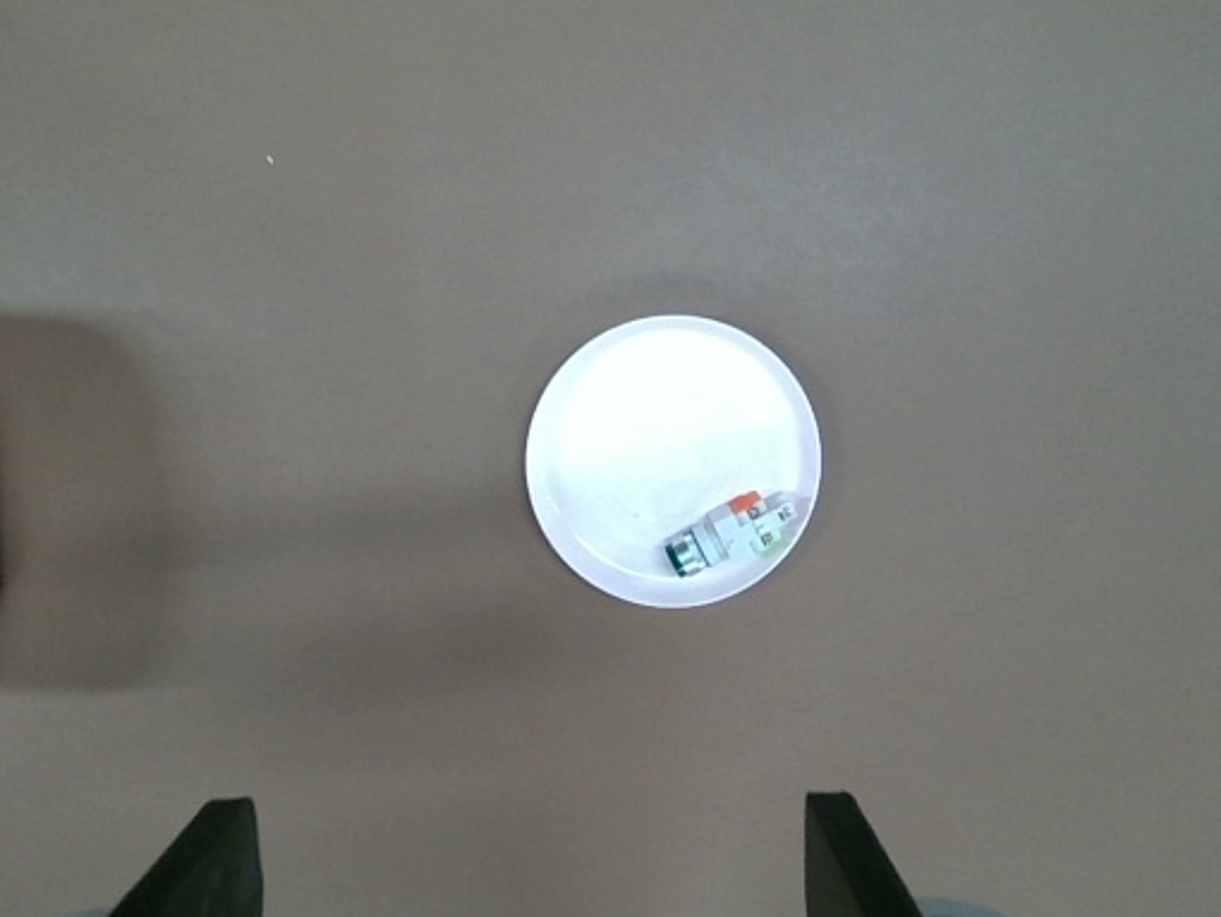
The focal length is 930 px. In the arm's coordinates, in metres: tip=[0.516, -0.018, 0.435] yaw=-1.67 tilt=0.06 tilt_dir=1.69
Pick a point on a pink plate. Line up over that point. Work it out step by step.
Pink plate: pixel (614, 475)
Where the gripper would land: (612, 484)
Offset right in the picture ~ 0.000 m
Offset up in the picture ~ 0.005 m
Picture right, in the arm's axes = (cos(yaw), sin(yaw)) = (cos(-1.67), sin(-1.67)) = (-0.099, -0.995)
Picture up, in the arm's axes = (-sin(yaw), cos(yaw)) = (0.995, -0.099)
Move = offset right * picture right + offset up * picture up = 0.000 * (-0.099, -0.995) + 0.005 * (0.995, -0.099) = (0.005, 0.000) m
New position = tip + move = (0.516, -0.018) + (0.005, 0.000) = (0.521, -0.018) m
Length of the move = sqrt(0.005**2 + 0.000**2) = 0.005 m
Lined up already (within 0.02 m)? 0.005 < 0.02, so yes
